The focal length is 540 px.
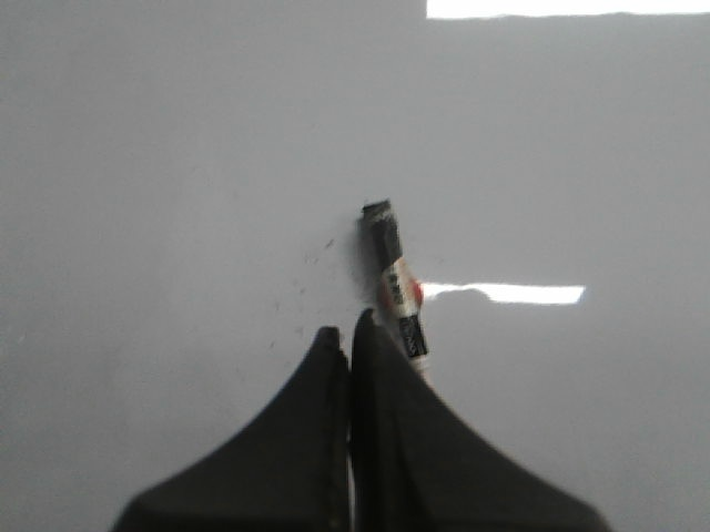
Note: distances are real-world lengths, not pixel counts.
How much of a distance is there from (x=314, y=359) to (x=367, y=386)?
0.040 feet

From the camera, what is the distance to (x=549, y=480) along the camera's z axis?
36.4 centimetres

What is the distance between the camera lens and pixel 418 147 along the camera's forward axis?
0.40m

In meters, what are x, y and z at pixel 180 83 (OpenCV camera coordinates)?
(-0.132, -0.119, 0.411)

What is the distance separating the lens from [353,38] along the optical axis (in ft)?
1.35

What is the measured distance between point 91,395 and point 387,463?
368 millimetres

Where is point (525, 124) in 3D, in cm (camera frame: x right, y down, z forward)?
(12.4, -8.5, 39.9)

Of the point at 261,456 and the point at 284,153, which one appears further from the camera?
the point at 284,153

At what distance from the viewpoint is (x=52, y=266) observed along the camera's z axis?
0.40 metres

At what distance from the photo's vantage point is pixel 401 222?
394 millimetres

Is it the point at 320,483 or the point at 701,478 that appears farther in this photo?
the point at 701,478

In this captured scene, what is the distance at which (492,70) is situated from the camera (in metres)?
0.41

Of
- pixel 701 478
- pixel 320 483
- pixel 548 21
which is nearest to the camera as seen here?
pixel 320 483

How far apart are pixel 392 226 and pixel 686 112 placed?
0.753 feet

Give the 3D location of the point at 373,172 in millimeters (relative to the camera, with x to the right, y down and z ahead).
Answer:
(13, -51, 400)

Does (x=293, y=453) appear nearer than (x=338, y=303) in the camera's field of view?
Yes

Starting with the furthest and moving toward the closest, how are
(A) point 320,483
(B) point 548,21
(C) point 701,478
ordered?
(B) point 548,21 > (C) point 701,478 > (A) point 320,483

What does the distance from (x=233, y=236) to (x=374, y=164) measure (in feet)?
0.38

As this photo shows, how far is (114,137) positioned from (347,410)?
1.200 feet

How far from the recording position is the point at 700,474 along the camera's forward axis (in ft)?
1.18

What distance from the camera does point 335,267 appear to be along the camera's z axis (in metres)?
0.39

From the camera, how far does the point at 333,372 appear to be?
0.10 meters

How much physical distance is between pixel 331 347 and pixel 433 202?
0.29m
